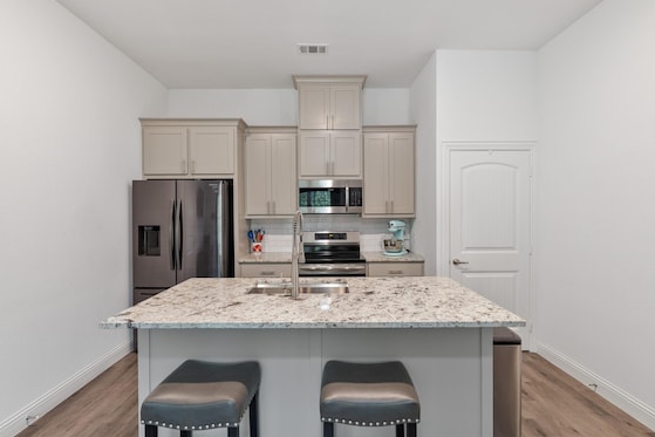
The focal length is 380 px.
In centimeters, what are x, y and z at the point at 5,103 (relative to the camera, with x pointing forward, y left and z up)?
(236, 197, 70)

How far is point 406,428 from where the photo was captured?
1687 mm

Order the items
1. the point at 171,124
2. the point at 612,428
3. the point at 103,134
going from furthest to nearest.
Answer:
1. the point at 171,124
2. the point at 103,134
3. the point at 612,428

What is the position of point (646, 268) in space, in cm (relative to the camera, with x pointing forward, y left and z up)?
(245, -204, -32)

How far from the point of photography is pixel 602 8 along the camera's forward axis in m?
2.81

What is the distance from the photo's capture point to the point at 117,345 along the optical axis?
11.8ft

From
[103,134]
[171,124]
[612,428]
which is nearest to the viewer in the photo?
[612,428]

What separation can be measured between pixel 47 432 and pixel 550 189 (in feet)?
13.9

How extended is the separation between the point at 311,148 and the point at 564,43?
2.53m

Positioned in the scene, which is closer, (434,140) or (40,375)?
(40,375)

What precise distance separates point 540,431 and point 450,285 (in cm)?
105

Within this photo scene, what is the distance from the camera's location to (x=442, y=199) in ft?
12.1

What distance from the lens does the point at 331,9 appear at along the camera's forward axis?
9.46 feet

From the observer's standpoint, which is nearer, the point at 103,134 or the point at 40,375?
the point at 40,375

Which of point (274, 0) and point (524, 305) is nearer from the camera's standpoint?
point (274, 0)

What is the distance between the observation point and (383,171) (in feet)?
14.4

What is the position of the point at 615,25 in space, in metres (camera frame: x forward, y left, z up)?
(2.71, -2.03, 1.36)

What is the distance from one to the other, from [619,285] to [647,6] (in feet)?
6.02

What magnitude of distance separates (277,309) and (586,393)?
259 centimetres

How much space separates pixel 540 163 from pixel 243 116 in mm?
3340

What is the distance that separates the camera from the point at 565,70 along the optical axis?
3.26 meters

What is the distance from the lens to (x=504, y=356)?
7.04 ft

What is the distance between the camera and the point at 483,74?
366cm
